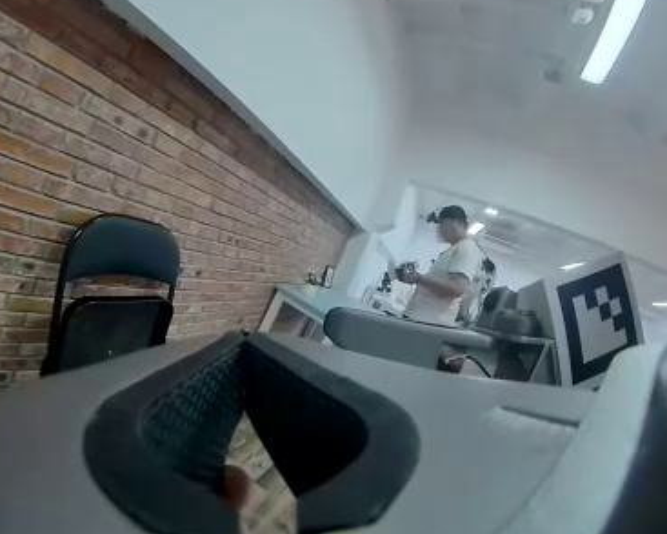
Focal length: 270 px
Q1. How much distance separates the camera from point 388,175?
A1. 287.4 centimeters

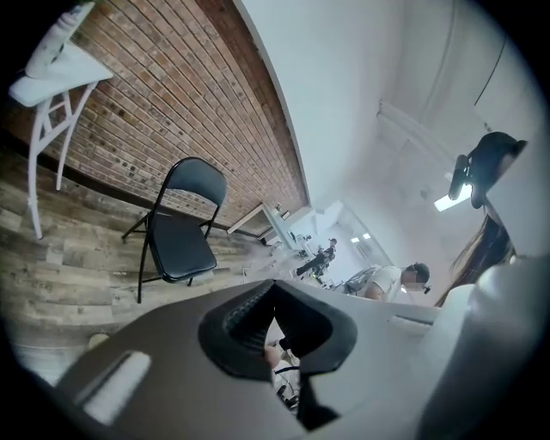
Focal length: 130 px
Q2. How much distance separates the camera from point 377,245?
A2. 242.7 centimeters

